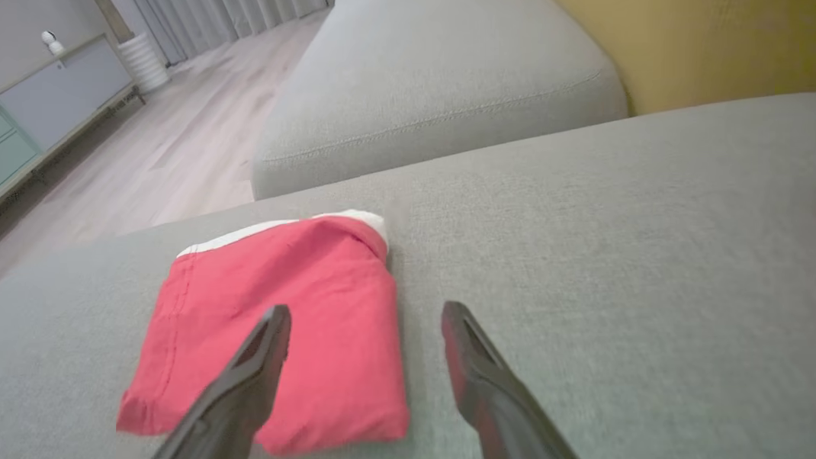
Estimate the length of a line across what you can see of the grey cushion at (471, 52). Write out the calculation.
Physical span ≈ 49.9 cm
Edges: (280, 95), (579, 28)
Span in the image = √((579 − 280)² + (95 − 28)²) = 306 px
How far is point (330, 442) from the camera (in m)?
0.170
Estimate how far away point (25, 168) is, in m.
1.908
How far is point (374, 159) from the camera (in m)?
0.544
